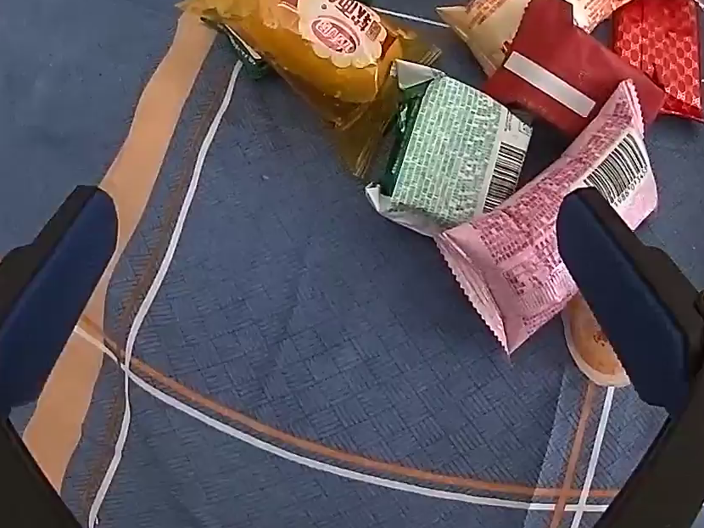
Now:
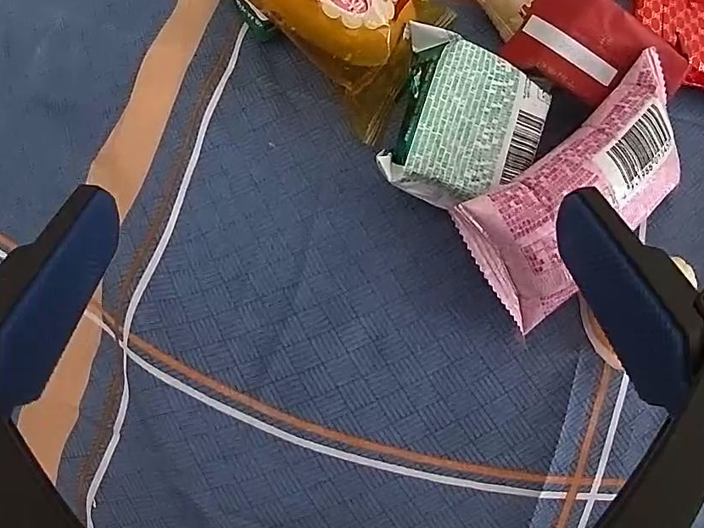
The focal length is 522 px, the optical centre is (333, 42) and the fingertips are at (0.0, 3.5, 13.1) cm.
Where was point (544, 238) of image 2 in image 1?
[524, 262]
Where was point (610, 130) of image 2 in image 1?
[587, 159]
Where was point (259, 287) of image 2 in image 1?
[255, 312]
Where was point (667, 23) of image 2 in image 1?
[645, 54]
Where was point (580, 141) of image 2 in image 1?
[559, 170]
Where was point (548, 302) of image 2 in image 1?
[531, 322]
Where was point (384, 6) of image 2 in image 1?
[372, 45]
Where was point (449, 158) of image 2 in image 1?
[434, 189]
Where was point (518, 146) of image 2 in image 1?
[500, 176]
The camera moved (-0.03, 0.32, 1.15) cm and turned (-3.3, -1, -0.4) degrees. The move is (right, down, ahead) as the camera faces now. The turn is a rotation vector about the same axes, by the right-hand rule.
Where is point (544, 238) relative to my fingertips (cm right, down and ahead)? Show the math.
In image 1: (524, 262)
Lens distortion: too large to triangulate
Estimated depth ≈ 14.6 cm
Right of the camera ≈ 6.6 cm
Down from the camera ≈ 6.2 cm
Offset = (right, down, depth) − fingertips = (6.6, 6.2, 14.6) − (0.0, 3.5, 13.1) = (6.6, 2.7, 1.5) cm
Is that point where the fingertips would close? no
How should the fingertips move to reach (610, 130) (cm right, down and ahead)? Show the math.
In image 1: (587, 159)
Lens distortion: too large to triangulate
Estimated depth ≈ 16.2 cm
Right of the camera ≈ 9.7 cm
Down from the camera ≈ 3.1 cm
Offset = (right, down, depth) − fingertips = (9.7, 3.1, 16.2) − (0.0, 3.5, 13.1) = (9.7, -0.4, 3.1) cm
Is that point where the fingertips would close? no
